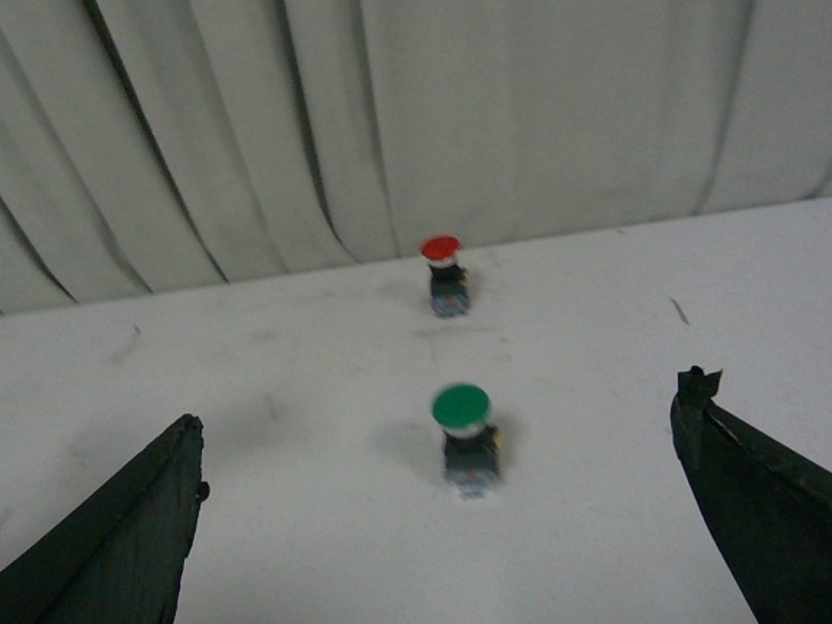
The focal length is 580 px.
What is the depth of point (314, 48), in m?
0.540
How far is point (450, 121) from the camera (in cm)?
57.5
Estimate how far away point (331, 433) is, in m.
0.486
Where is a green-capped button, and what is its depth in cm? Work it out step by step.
Location: (462, 407)
Opposite edges: (433, 407), (490, 407)
Size in the image = 490 - 433 = 57 px
Actual size ≈ 3.6 cm
Depth = focal length × actual size / size in the image = 580 × 3.6 / 57 = 36.6 cm
